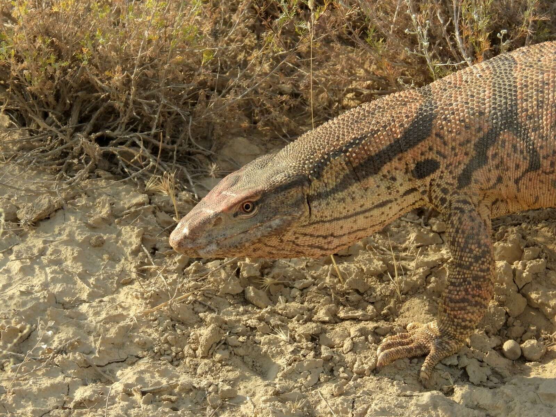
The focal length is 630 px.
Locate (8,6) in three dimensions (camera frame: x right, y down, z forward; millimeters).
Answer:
(-2655, -1993, 6219)

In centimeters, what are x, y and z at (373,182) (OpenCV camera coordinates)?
(69, -19, 452)

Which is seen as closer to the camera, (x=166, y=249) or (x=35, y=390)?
(x=35, y=390)

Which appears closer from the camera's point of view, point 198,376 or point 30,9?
point 198,376

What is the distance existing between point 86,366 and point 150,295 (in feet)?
2.58

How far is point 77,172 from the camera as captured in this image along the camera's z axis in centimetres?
588

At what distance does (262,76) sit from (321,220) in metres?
2.95

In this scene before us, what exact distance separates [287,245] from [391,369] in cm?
120

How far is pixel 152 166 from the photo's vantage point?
6.24 m

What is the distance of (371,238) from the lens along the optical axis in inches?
230

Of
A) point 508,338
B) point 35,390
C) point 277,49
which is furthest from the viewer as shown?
point 277,49

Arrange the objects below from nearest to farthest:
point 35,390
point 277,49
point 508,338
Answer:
point 35,390 → point 508,338 → point 277,49

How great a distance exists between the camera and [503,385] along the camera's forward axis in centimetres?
452

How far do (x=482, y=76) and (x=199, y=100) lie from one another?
283 centimetres

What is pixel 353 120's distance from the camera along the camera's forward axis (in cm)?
473

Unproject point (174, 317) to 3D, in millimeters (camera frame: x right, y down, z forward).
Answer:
(-797, 842, 4875)

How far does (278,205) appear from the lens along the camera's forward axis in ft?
14.3

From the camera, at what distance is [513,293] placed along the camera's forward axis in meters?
5.19

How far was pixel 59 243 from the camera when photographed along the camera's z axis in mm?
5277

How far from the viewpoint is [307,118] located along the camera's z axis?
7020mm

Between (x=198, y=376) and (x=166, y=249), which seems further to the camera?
(x=166, y=249)

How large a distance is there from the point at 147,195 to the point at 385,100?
238 centimetres

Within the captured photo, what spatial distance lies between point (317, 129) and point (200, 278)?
1.57 m
